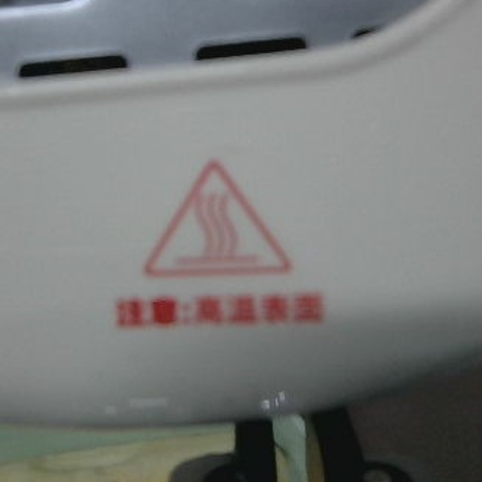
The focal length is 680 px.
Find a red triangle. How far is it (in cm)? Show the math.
Pixel: (217, 236)
Edges: (167, 277), (255, 212)
Size in the image = sqrt((255 - 167)^2 + (277 - 212)^2) = 109 px
Real size: about 1.3 cm
Depth = focal length * real size / size in the image = 680 * 1.3 / 109 = 8.1 cm
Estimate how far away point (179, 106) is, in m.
0.08
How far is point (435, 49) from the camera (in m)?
0.08
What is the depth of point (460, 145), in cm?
8.2
